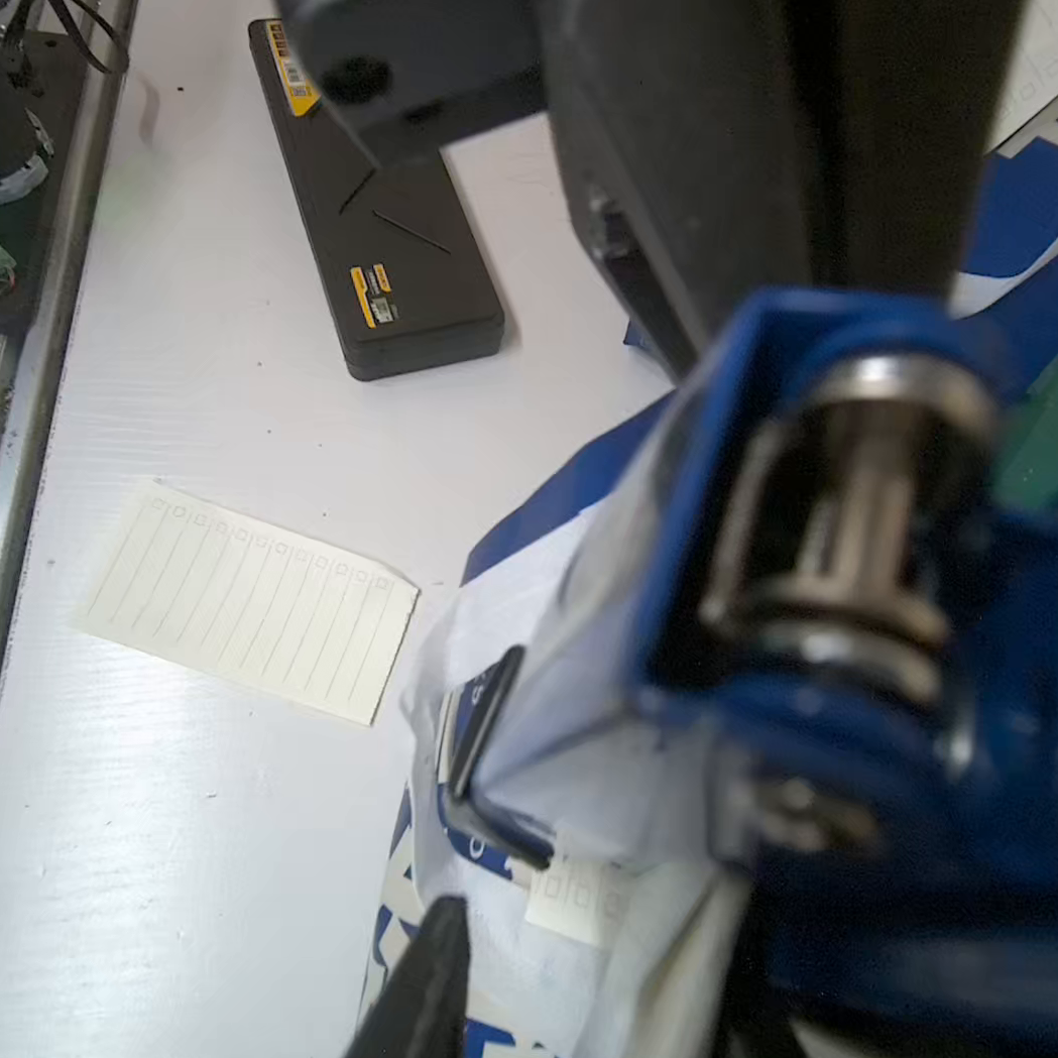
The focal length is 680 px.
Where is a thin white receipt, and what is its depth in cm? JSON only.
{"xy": [260, 606], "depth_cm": 32.3}
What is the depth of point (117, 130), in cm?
41.0
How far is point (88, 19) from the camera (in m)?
0.433
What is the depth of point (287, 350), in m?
0.376
